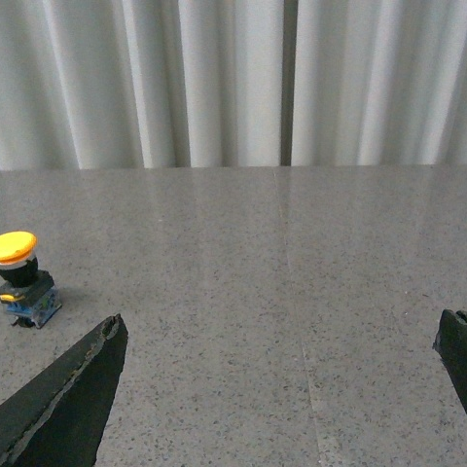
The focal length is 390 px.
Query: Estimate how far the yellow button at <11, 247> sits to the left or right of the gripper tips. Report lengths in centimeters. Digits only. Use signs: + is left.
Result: 18.6
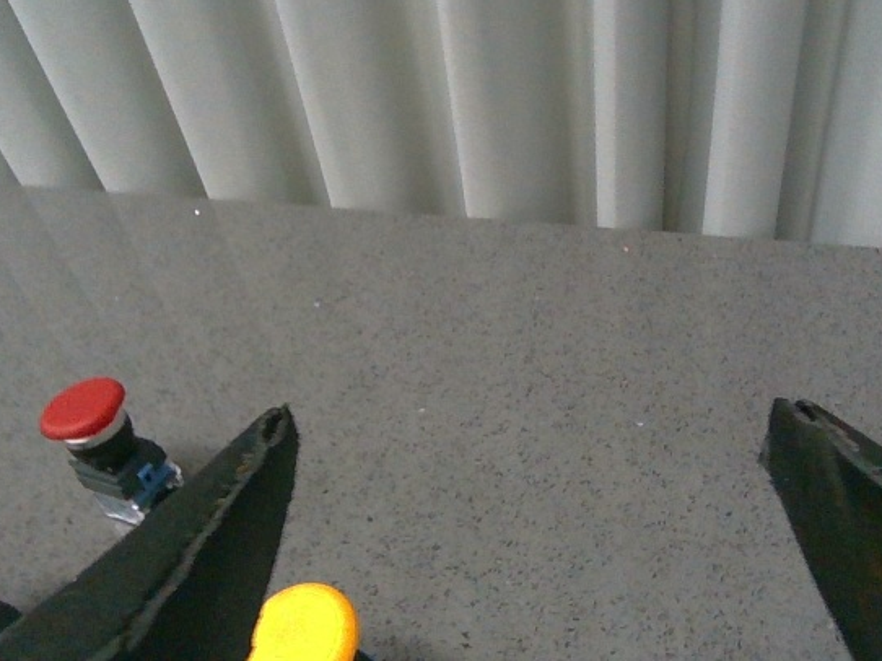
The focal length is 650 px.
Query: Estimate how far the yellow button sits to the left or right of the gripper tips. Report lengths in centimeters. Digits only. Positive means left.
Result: 5.6
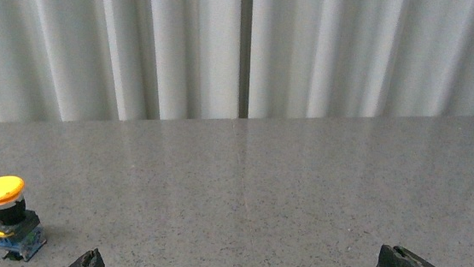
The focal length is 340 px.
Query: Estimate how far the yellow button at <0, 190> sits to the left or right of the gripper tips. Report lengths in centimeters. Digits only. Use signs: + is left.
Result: 18.7
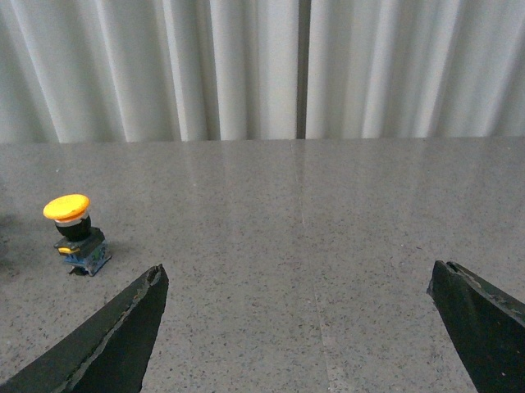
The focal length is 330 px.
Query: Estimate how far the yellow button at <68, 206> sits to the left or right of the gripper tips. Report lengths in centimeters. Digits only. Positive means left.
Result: 18.8
